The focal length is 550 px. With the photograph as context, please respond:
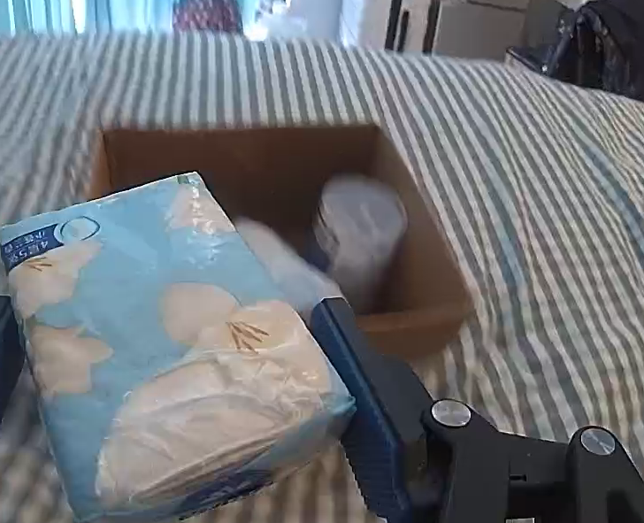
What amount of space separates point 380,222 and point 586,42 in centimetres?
134.8

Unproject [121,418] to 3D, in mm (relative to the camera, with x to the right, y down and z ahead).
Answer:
(-30, 26, 81)

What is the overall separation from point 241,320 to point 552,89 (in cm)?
77.5

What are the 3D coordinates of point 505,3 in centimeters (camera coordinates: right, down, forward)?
(77.9, -94.2, 188.9)

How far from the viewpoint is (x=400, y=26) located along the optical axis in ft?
6.099

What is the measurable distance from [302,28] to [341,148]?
1497 millimetres

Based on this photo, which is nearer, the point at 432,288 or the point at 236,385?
the point at 236,385

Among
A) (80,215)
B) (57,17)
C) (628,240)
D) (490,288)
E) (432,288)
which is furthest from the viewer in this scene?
(57,17)

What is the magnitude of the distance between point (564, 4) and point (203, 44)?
1.970 metres

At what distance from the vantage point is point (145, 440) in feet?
0.259

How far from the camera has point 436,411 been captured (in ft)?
0.291

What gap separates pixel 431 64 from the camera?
0.704 m

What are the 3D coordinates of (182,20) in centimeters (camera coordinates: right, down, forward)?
(-55.2, -99.8, 205.3)

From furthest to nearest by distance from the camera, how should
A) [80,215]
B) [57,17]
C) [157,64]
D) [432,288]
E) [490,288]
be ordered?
1. [57,17]
2. [157,64]
3. [490,288]
4. [432,288]
5. [80,215]

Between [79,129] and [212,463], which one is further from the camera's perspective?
[79,129]

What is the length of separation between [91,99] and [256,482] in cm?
54.4

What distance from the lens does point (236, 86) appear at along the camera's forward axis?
23.44 inches

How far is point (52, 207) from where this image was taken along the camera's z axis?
409 mm

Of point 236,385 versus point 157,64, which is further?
point 157,64

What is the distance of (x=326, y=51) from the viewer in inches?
26.71

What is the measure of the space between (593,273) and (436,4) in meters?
1.700

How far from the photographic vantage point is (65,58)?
599 mm

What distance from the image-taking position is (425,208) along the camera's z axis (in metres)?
0.355
